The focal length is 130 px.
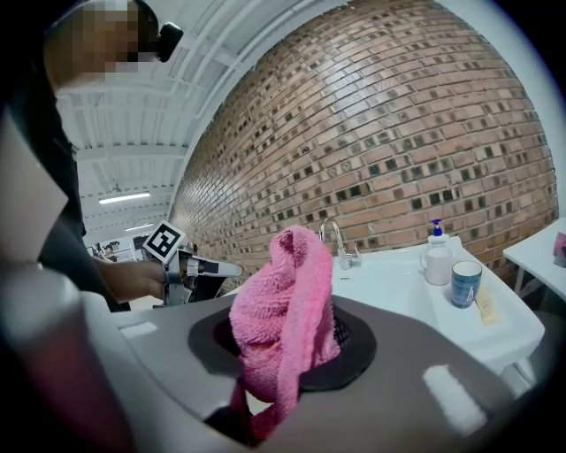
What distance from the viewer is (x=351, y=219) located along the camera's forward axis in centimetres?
58.5

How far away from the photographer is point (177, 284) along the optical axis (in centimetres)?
21.0

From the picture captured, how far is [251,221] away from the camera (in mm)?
1030

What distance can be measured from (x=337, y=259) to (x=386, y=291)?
29.2cm

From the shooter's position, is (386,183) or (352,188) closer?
(386,183)

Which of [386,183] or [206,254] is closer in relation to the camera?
[386,183]

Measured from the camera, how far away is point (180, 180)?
2.29 meters

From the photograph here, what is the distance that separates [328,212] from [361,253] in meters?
0.25

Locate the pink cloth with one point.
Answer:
(285, 318)

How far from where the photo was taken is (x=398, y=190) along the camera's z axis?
0.44 meters

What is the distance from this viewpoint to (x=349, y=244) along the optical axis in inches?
24.03

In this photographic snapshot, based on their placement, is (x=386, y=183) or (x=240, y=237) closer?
(x=386, y=183)

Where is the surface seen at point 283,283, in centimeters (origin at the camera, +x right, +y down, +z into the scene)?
(-0.1, 3.1, 6.8)

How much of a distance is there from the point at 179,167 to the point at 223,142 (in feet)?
7.61

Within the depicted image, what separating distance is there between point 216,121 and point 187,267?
1.60 m

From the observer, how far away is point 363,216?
55.0 cm

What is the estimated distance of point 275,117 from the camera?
2.332 ft

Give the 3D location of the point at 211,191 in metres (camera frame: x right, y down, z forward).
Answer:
(-0.822, -0.379, 1.379)
